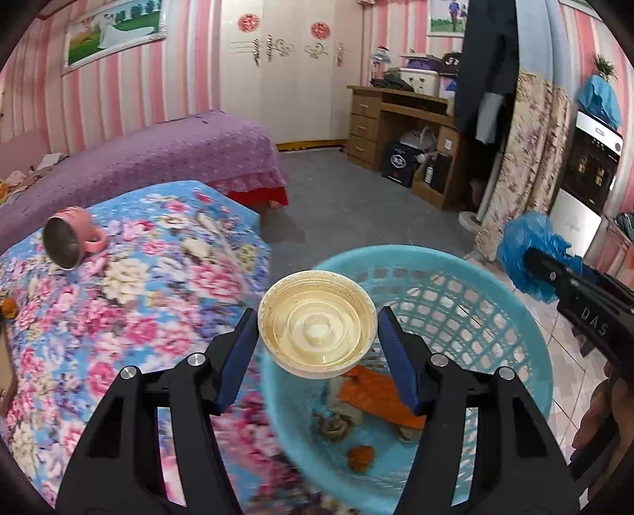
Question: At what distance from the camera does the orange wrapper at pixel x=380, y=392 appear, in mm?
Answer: 299

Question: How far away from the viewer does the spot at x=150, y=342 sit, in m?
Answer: 0.148

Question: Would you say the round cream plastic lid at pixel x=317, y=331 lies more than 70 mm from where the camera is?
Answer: yes

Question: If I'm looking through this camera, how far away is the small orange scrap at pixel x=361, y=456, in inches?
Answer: 9.5

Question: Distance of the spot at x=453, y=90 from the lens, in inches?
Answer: 52.1

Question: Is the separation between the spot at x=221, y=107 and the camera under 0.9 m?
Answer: no

